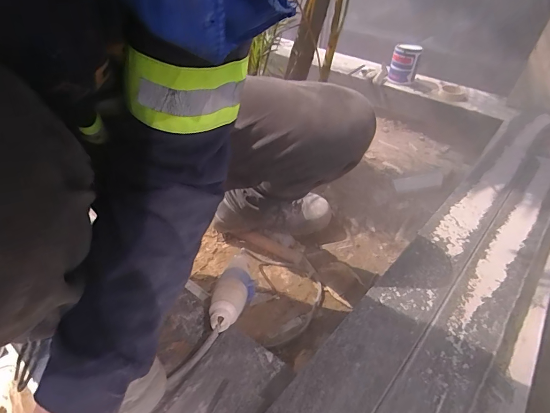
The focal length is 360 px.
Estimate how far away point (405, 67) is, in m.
1.31
